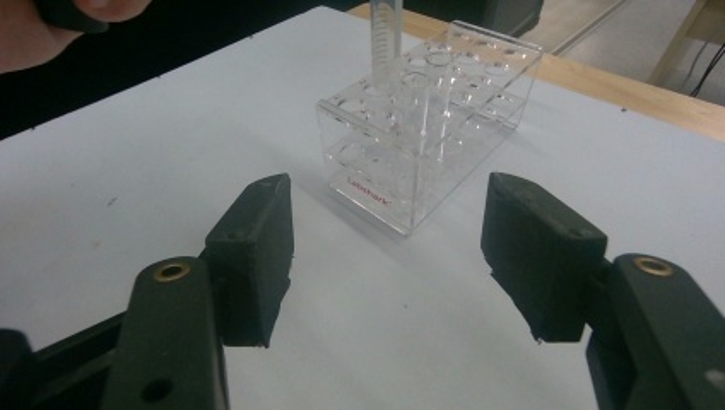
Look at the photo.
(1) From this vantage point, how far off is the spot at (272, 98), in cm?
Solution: 37 centimeters
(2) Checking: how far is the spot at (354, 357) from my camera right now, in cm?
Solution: 20 centimeters
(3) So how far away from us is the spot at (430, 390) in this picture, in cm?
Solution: 19 centimeters
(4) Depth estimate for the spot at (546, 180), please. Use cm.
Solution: 28 centimeters
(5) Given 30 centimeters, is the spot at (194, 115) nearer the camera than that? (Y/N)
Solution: N
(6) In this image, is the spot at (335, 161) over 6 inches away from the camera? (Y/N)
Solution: Y
